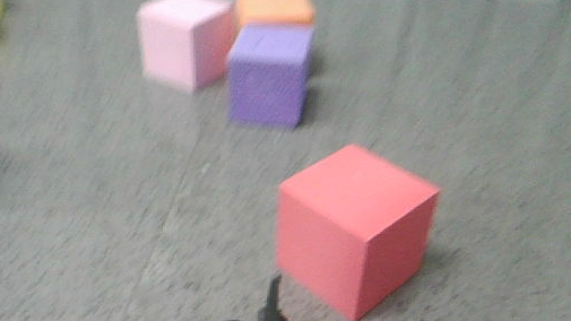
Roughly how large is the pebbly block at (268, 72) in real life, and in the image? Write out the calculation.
Real size ~ 8.5 cm
Edge pixels: (264, 125), (272, 25)
Size in pixels = sqrt((272 - 264)**2 + (125 - 25)**2) = 100 px
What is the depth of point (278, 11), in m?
0.498
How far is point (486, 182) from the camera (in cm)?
40.2
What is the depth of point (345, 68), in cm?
55.2
